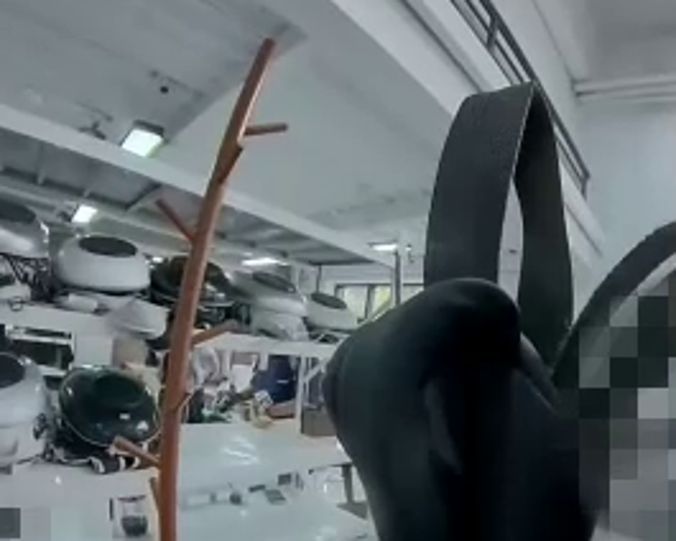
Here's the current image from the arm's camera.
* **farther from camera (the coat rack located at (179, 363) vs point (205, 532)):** point (205, 532)
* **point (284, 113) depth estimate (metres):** 2.9
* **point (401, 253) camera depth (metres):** 2.0
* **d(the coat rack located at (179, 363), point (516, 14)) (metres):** 4.8
